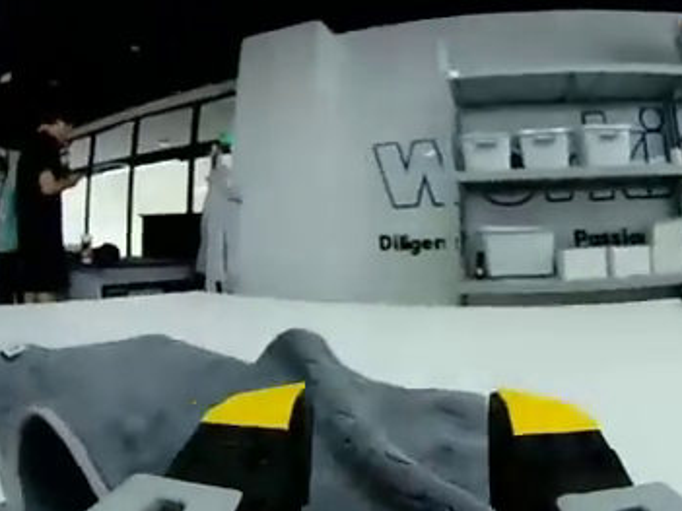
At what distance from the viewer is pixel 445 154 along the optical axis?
2609 mm

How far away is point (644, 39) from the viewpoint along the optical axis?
6.740 feet

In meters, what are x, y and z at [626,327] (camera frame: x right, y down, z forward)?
(0.479, 0.139, 0.574)

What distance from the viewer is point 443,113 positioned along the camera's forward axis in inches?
103.67

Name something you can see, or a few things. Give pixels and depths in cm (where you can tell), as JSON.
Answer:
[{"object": "shelf", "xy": [622, 187]}, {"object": "person", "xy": [41, 204]}, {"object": "towel", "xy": [387, 498], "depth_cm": 19.7}]

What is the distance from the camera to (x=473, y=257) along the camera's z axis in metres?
2.505

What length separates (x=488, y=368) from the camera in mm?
473

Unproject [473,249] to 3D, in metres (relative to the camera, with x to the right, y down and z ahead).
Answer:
(0.832, -0.027, 2.512)

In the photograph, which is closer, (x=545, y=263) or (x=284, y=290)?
(x=545, y=263)

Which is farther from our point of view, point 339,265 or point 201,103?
point 201,103

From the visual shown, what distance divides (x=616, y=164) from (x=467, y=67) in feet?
4.349

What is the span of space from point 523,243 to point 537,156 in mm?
484

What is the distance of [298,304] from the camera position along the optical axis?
1.072 m

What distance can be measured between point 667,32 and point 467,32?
1603 millimetres

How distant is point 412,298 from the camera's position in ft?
8.922

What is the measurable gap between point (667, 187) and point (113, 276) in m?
3.573

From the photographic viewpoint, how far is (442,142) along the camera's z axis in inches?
103.74

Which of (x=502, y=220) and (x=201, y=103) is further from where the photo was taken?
(x=201, y=103)
